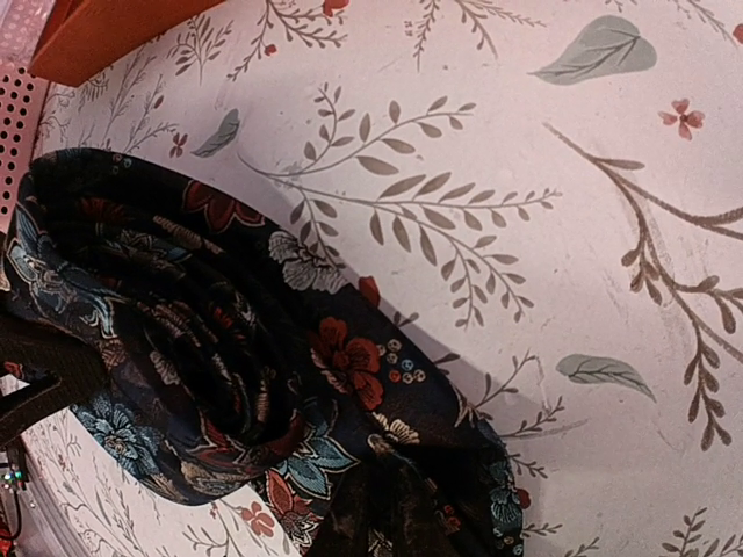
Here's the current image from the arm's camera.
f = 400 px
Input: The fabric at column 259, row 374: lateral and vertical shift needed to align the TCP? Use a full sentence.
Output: The planar move that aligns the end effector with the fabric at column 259, row 374 is 31 mm to the left and 22 mm up.
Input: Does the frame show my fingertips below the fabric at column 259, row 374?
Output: Yes.
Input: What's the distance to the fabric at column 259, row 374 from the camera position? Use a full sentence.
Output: The picture puts the fabric at column 259, row 374 at a depth of 98 mm.
